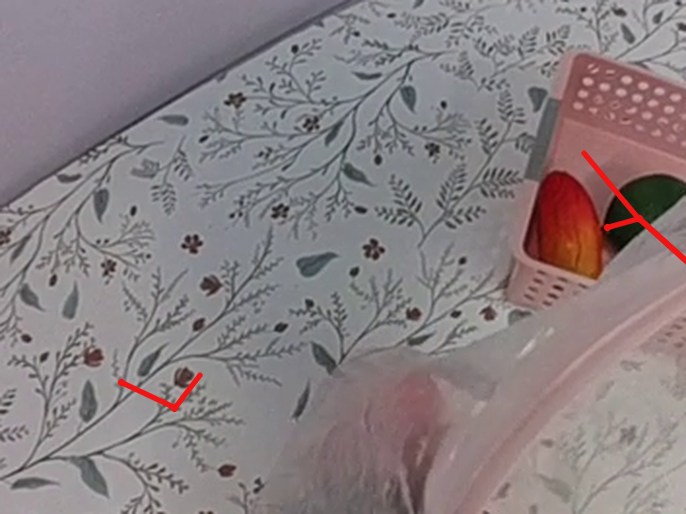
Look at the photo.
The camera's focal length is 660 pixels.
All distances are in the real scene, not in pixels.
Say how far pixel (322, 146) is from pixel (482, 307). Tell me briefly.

Straight line: 0.192 m.

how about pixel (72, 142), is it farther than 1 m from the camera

No.

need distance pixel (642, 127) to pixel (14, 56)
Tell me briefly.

About 0.519 m apart.

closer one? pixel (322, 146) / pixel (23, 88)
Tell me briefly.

Pretty sure it's pixel (23, 88).

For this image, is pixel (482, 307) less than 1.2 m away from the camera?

Yes.

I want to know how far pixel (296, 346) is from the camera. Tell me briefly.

It's 0.474 m away.

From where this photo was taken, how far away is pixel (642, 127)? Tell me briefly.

Pixel (642, 127) sits about 0.526 m away.

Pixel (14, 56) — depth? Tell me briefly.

I'd estimate 0.451 m.

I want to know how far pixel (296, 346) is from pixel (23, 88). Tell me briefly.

Just about 0.296 m.

